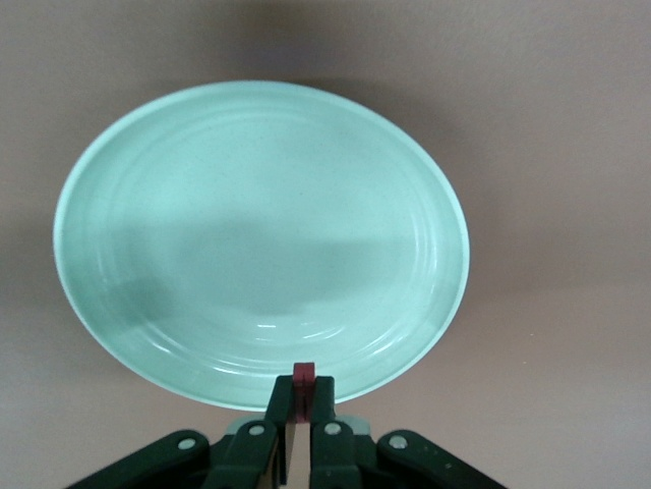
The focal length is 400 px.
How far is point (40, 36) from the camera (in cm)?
15.3
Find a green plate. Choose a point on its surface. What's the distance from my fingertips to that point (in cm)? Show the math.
Where the fingertips would meet: pixel (303, 398), depth ≈ 16.4 cm
Green plate: pixel (251, 228), depth ≈ 19.9 cm
Forward = object depth - fingertip depth = 19.9 - 16.4 = 3.5 cm
Right of the fingertips ≈ -2.8 cm
Down from the fingertips ≈ -7.2 cm
Distance = sqrt(forward^2 + right^2 + down^2) = sqrt(3.5^2 + (-2.8)^2 + (-7.2)^2) = 8.5 cm
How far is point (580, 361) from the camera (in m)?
0.28
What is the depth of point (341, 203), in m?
0.19
